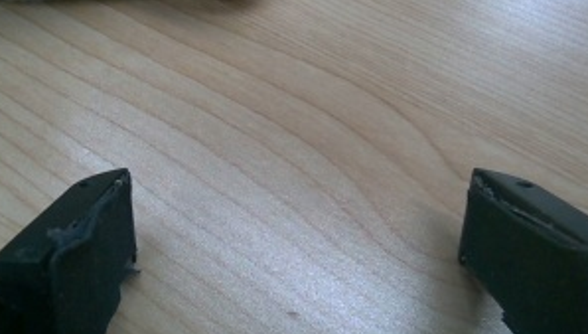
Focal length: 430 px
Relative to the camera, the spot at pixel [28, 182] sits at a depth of 10.8cm.
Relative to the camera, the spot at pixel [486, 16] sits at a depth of 15.0cm.
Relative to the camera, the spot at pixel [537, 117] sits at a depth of 13.1cm.
